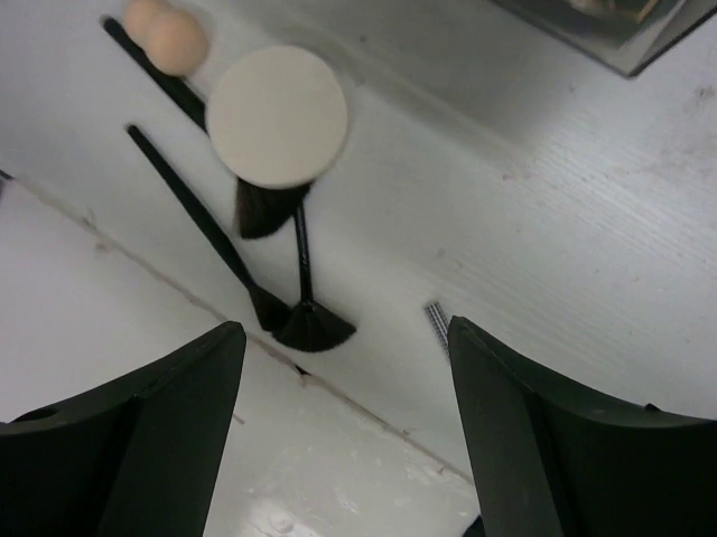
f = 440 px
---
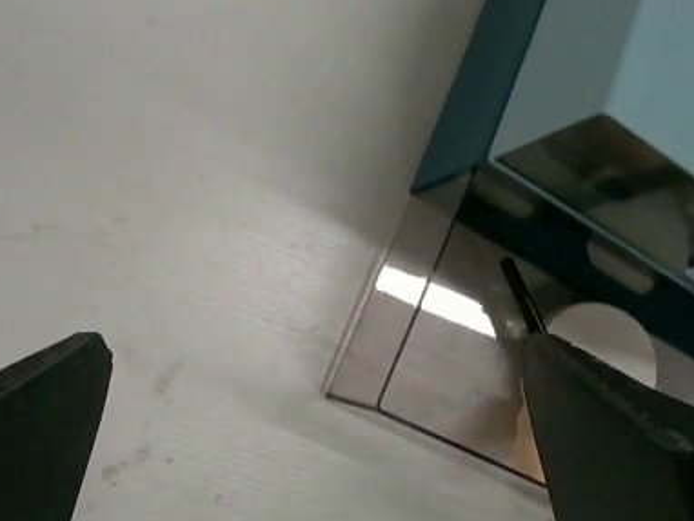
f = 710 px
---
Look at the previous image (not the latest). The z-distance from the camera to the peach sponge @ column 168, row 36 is 26.4 cm.
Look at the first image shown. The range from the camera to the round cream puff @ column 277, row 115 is 27.1 cm.
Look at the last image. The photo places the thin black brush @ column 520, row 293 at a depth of 42.4 cm.
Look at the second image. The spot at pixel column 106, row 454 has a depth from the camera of 33.8 cm.
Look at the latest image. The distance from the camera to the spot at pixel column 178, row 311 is 35.9 cm.
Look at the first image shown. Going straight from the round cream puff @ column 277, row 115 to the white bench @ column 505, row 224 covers 15.5 cm.
